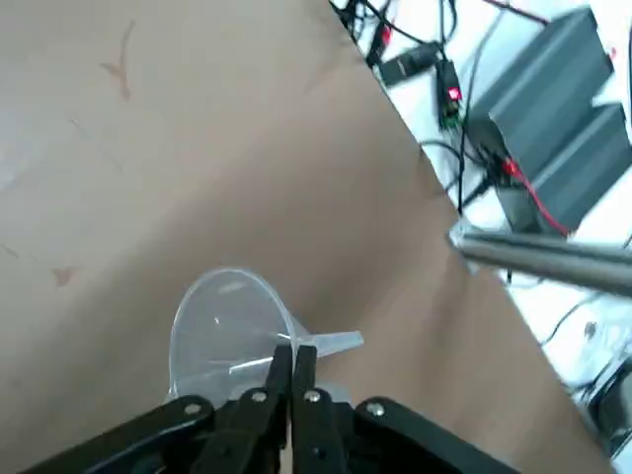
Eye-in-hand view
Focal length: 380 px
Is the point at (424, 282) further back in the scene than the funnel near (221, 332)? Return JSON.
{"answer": true}

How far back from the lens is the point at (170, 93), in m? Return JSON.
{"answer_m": 0.38}

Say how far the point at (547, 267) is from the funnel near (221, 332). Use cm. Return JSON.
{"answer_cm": 38}

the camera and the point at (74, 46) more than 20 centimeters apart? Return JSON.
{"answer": true}

